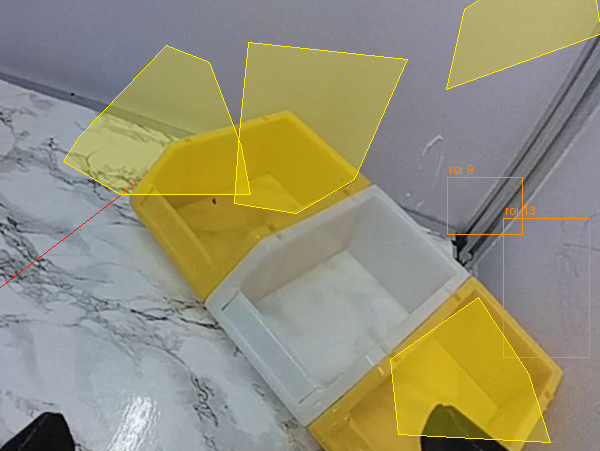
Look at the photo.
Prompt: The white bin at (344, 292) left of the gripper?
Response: no

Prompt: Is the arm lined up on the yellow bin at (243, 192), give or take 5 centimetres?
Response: no

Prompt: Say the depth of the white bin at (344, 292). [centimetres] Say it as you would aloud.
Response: forty-one centimetres

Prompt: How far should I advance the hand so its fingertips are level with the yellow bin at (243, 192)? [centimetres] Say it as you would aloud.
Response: thirty-seven centimetres

